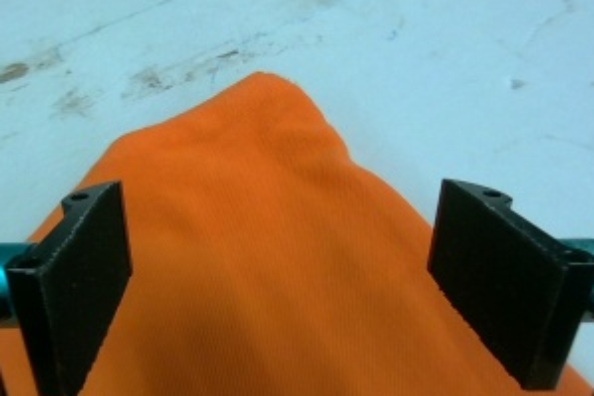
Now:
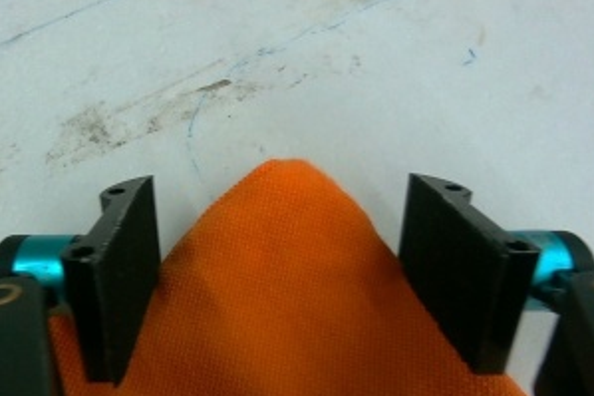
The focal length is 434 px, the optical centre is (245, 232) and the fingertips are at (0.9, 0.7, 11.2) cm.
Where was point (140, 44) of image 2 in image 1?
[179, 31]
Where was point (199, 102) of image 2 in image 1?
[218, 64]
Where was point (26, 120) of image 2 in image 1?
[107, 76]
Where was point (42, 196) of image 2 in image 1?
[120, 117]
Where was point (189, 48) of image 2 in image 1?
[211, 33]
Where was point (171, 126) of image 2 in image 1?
[200, 77]
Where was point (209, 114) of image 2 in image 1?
[224, 70]
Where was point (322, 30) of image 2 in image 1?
[298, 21]
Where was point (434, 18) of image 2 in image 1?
[371, 13]
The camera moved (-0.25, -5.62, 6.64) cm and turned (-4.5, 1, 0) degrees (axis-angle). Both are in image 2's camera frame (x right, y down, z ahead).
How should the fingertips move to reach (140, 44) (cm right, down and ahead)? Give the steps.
Match in image 1: (179, 31)
Lens distortion: small
With the camera's turn undone = (179, 31) rotated by (4.5, -1, 0) degrees = (168, -13)
Parallax in y = -13 − 44 = -57 px
Pixels from centre = -13 − 232 = -245 px
Depth = (focal length × move down − pixels from centre × move ahead) / parallax = (434 × (-5.62) − (-245) × 6.64) / (-57) = (-2439.08 − (-1626.8)) / (-57) = -812.28 / (-57) = 14.3 cm
Right of the camera = (x − centre x) × depth / focal length = (140 − 245) × 14.3 / 434 = -3.5 cm
Down from the camera = (y − centre y) × depth / focal length = (44 − 232) × 14.3 / 434 = -6.2 cm
From the fingertips = (right, down, depth) − fingertips = (-3.5, -6.2, 14.3) − (0.9, 0.7, 11.2) = (-4.4, -6.9, 3.1) cm
Would the fingertips close on that exact spot? no
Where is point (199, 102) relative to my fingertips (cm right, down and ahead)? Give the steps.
Match in image 1: (218, 64)
Lens distortion: small
With the camera's turn undone = (218, 64) rotated by (4.5, -1, 0) degrees = (209, 23)
Parallax in y = 23 − 102 = -79 px
Pixels from centre = 23 − 232 = -209 px
Depth = (focal length × move down − pixels from centre × move ahead) / parallax = (434 × (-5.62) − (-209) × 6.64) / (-79) = (-2439.08 − (-1387.76)) / (-79) = -1051.32 / (-79) = 13.3 cm
Right of the camera = (x − centre x) × depth / focal length = (199 − 245) × 13.3 / 434 = -1.4 cm
Down from the camera = (y − centre y) × depth / focal length = (102 − 232) × 13.3 / 434 = -4.0 cm
From the fingertips = (right, down, depth) − fingertips = (-1.4, -4.0, 13.3) − (0.9, 0.7, 11.2) = (-2.3, -4.7, 2.1) cm
Would the fingertips close on that exact spot? no
